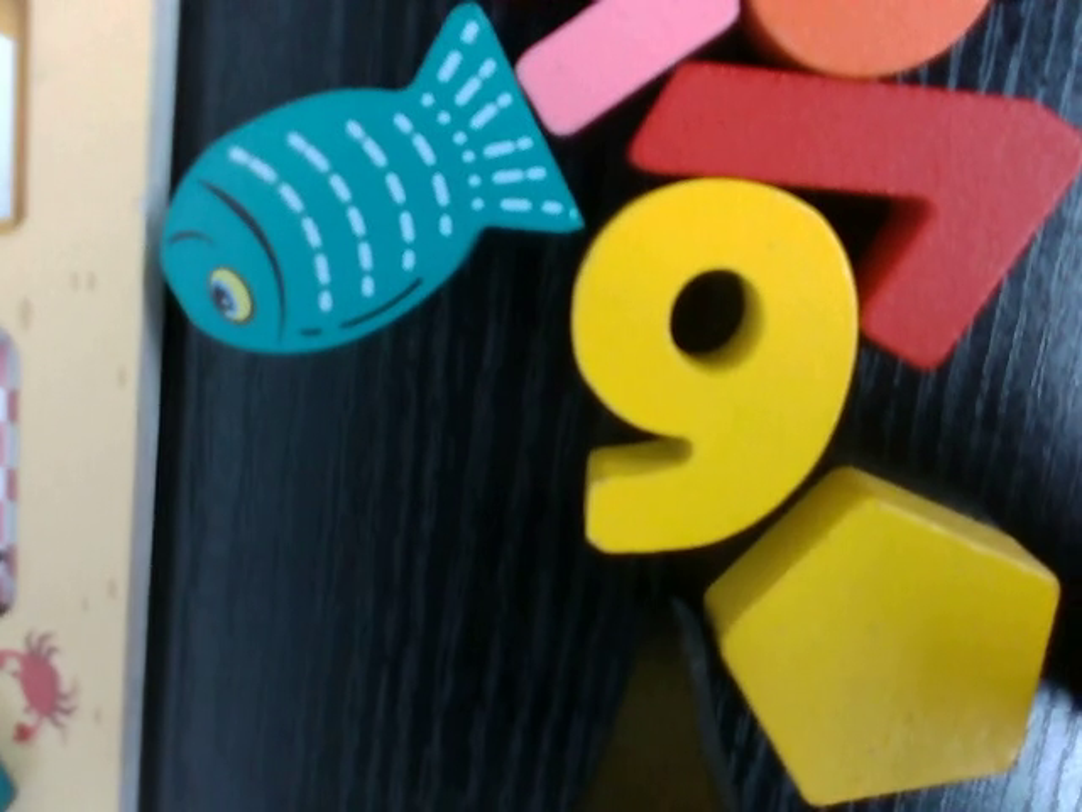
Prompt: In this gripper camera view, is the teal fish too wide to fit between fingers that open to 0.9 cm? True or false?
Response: True

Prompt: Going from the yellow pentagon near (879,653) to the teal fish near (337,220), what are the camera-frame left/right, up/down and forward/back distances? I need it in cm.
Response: left: 5.4, up: 4.3, back: 0.9

